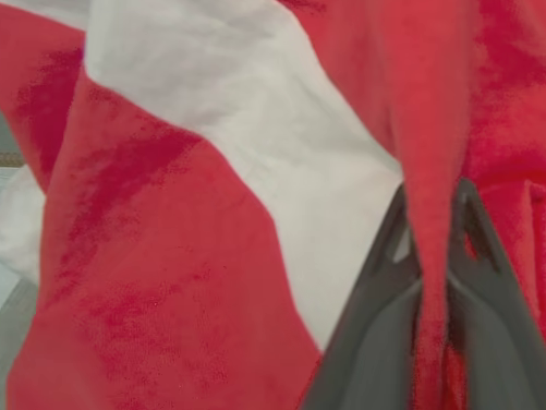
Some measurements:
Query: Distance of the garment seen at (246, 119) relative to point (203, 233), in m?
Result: 0.028 m.
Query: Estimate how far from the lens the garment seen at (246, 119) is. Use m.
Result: 0.126 m.
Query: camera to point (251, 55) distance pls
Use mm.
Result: 121 mm.
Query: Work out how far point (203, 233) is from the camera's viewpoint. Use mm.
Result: 131 mm.
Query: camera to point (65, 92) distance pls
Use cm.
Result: 14.3 cm.
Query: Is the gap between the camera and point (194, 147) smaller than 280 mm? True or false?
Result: True.
